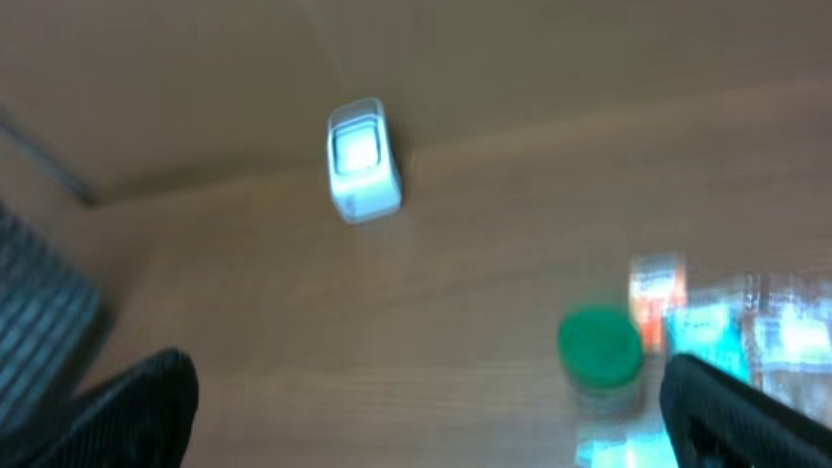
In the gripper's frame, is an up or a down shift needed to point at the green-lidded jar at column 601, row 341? Down
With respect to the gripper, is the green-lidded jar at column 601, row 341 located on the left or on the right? Right
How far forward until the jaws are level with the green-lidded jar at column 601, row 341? Approx. 227 millimetres
